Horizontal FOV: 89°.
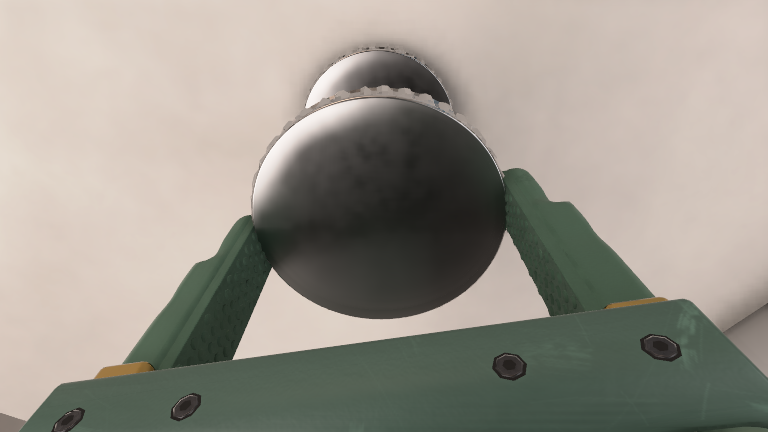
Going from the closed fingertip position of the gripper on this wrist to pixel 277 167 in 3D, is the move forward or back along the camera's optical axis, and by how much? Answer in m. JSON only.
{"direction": "back", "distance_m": 0.022}

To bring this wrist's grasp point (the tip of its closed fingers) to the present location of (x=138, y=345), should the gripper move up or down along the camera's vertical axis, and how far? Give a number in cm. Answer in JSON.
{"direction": "down", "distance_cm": 3.3}

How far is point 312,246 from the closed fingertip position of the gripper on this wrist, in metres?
0.029

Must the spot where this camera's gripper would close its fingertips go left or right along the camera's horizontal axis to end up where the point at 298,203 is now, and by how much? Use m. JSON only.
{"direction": "left", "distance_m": 0.029}

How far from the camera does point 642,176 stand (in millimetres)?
264

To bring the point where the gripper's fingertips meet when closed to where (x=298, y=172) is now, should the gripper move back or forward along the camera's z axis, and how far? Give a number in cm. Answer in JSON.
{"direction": "back", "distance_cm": 2.1}

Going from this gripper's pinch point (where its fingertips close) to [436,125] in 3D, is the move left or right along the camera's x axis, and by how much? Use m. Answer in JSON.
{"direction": "right", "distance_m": 0.018}

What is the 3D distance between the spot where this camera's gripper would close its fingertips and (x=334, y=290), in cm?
3.6

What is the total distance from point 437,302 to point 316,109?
0.088m

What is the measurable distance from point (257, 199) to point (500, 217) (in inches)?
3.38

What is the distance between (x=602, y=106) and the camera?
0.242 m

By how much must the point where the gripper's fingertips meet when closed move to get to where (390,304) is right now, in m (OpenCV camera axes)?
(0.004, 0.036, 0.006)

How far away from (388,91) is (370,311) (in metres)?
0.088

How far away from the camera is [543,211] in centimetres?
11.2

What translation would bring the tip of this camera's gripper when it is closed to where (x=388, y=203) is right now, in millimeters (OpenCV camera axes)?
(3, -4, -16)

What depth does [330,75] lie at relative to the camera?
0.222 m

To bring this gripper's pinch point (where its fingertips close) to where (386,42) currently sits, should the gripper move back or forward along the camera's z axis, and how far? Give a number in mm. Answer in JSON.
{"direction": "forward", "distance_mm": 72}

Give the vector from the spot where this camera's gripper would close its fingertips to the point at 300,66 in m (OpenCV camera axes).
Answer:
(-0.048, -0.088, 0.079)

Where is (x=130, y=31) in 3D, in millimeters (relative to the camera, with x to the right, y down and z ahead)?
(-144, -105, 223)

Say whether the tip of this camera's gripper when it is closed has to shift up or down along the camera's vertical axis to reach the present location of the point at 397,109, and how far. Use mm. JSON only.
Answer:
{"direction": "up", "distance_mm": 33}
